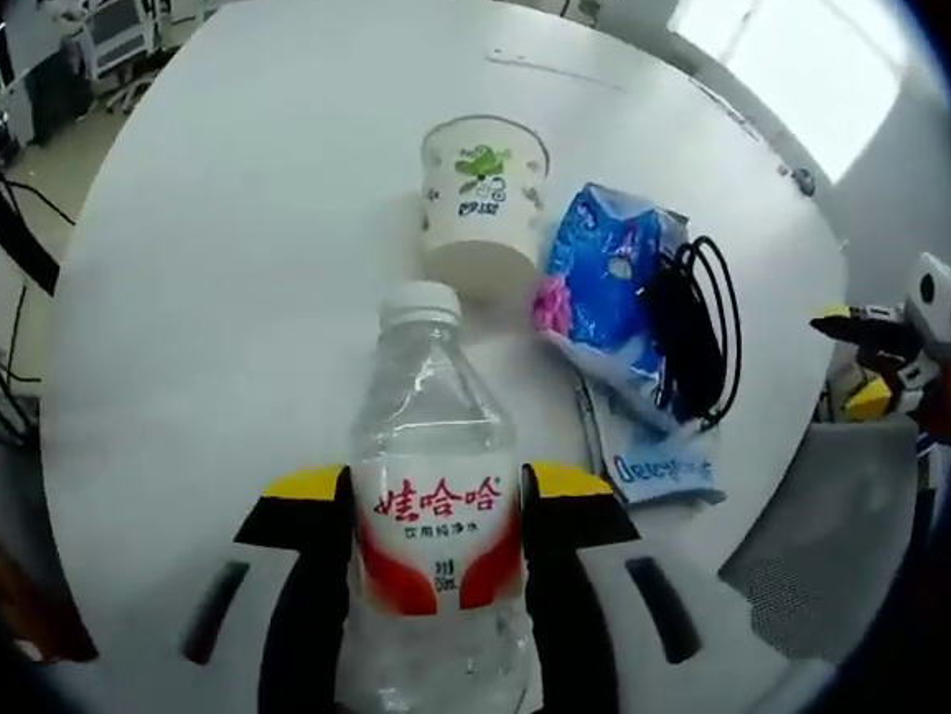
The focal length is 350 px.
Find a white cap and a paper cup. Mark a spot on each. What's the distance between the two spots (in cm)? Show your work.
White cap: pixel (422, 300), depth ≈ 11.2 cm
Paper cup: pixel (485, 162), depth ≈ 14.6 cm
Gap across the image ≈ 7.0 cm
Depth gap = 14.6 − 11.2 = 3.4 cm
Distance = √(gap across the image² + depth gap²) = √(7.0² + 3.4²) = 7.8 cm
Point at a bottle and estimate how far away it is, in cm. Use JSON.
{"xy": [412, 589], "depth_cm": 7.5}
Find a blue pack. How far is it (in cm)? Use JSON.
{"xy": [613, 234], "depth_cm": 19.9}
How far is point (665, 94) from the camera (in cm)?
55.1
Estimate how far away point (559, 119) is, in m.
0.310
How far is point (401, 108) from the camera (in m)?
0.261
